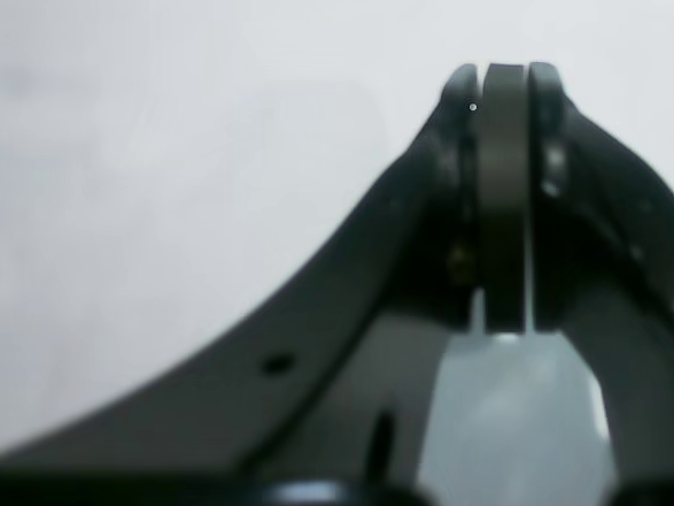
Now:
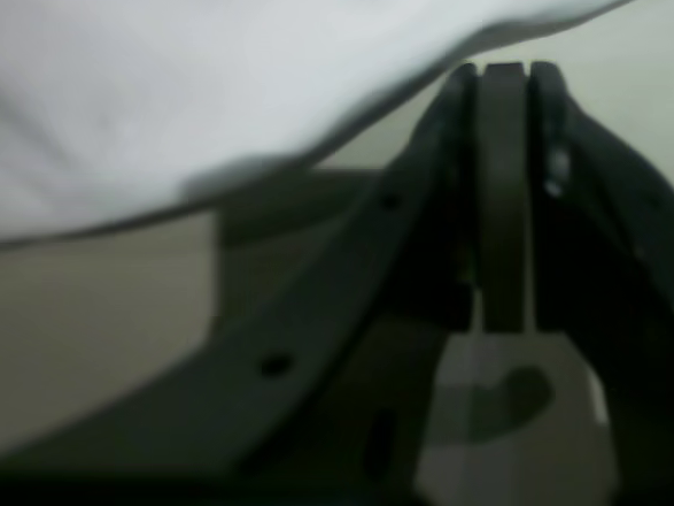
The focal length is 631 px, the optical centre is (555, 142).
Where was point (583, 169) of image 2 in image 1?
on the gripper
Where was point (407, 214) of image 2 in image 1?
on the gripper
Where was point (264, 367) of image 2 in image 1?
on the gripper
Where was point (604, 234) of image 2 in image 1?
on the gripper
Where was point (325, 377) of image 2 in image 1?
on the gripper
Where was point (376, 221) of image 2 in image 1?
on the gripper
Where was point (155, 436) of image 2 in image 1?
on the gripper
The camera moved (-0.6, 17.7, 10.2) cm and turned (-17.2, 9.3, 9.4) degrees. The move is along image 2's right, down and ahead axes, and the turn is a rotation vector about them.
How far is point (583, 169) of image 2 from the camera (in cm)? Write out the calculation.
In image 1: it moves with the camera, so can't triangulate
Depth by eye ≈ 8.9 cm
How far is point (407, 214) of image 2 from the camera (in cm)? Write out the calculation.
In image 1: it moves with the camera, so can't triangulate
Depth by eye ≈ 8.0 cm
